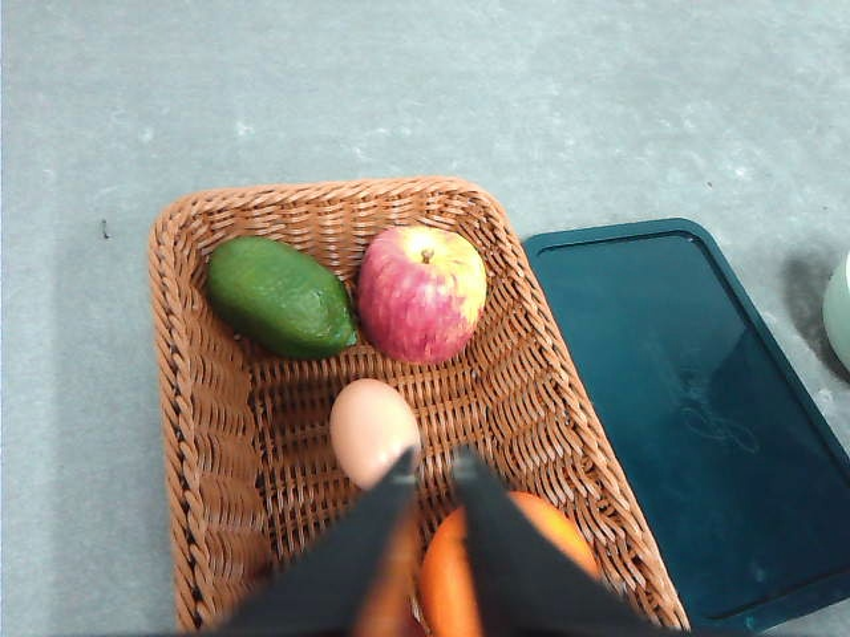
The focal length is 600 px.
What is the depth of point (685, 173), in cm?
51.9
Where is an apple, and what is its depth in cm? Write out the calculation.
Location: (423, 275)
Edge pixels: (404, 360), (437, 228)
Apparent size = sqrt((437 - 404)^2 + (360 - 228)^2) = 136 px
Physical size ≈ 7.5 cm
Depth = focal length * physical size / apparent size = 600 * 7.5 / 136 = 33.1 cm
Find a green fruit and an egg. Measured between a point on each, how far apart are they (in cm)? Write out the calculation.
Green fruit: pixel (270, 288), depth ≈ 30.3 cm
Egg: pixel (373, 421), depth ≈ 29.1 cm
Offset across the image ≈ 8.4 cm
Depth offset = 30.3 - 29.1 = 1.2 cm
Distance = sqrt(offset across the image^2 + depth offset^2) = sqrt(8.4^2 + 1.2^2) = 8.5 cm
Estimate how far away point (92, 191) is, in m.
0.39
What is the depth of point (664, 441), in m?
0.37
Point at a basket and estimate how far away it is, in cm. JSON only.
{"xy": [258, 487], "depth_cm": 30.1}
